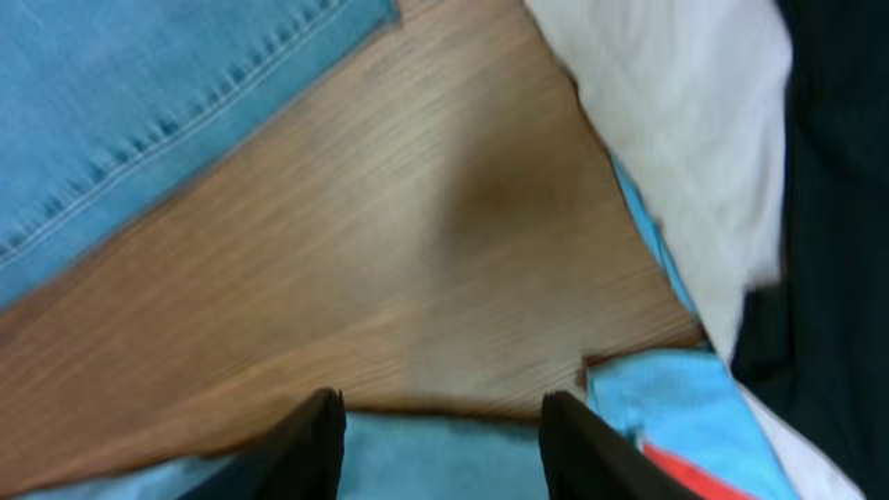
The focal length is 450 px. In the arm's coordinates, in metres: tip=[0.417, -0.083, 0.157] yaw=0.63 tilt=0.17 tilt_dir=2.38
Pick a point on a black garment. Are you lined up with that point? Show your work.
Black garment: pixel (810, 363)
Where the gripper would land: (450, 235)
Offset right in the picture ≈ 0.182 m
Offset up in the picture ≈ -0.053 m
Picture right, in the arm's axes = (cos(yaw), sin(yaw)) = (cos(0.63), sin(0.63)) = (0.808, 0.589)
Picture up, in the arm's axes = (-sin(yaw), cos(yaw)) = (-0.589, 0.808)
Move = offset right × picture right + offset up × picture up = 0.182 × (0.808, 0.589) + (-0.053) × (-0.589, 0.808) = (0.178, 0.064) m
Goal = tip + move = (0.417, -0.083) + (0.178, 0.064) = (0.595, -0.019) m
Distance to move = √(0.178² + 0.064²) = 0.189 m
Lined up (within 0.02 m)? 0.189 ≥ 0.02, so no
